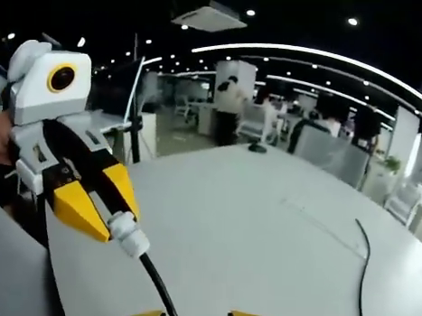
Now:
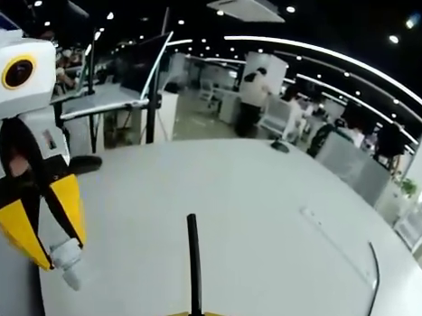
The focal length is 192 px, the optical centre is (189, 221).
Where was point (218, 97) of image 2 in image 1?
[194, 110]
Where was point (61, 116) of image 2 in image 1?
hidden
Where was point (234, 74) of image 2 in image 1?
[206, 85]
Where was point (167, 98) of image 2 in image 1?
[147, 119]
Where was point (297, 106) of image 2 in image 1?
[271, 106]
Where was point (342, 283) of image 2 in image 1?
[332, 256]
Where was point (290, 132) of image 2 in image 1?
[268, 133]
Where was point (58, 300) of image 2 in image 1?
[76, 302]
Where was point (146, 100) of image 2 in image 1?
[129, 123]
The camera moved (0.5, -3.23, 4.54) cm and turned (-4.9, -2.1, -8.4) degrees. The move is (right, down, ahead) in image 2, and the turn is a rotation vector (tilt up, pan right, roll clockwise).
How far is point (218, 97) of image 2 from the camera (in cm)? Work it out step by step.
In image 1: (194, 110)
Lens distortion: too large to triangulate
Depth by eye ≈ 386.0 cm
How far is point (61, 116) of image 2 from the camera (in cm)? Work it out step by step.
In image 1: hidden, so can't triangulate
Depth by eye ≈ 37.0 cm
